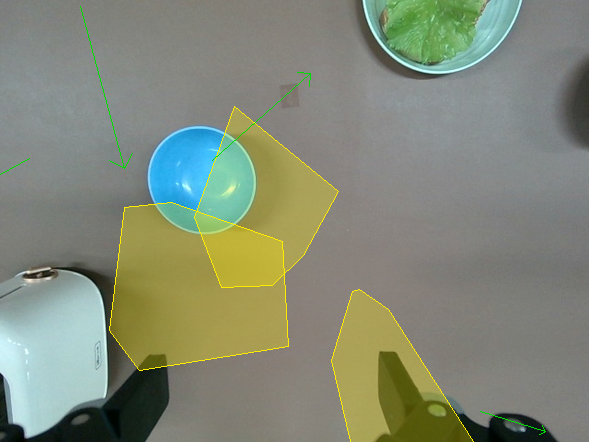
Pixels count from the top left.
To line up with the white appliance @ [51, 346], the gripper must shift left.
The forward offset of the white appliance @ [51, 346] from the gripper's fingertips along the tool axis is 24.1 cm.
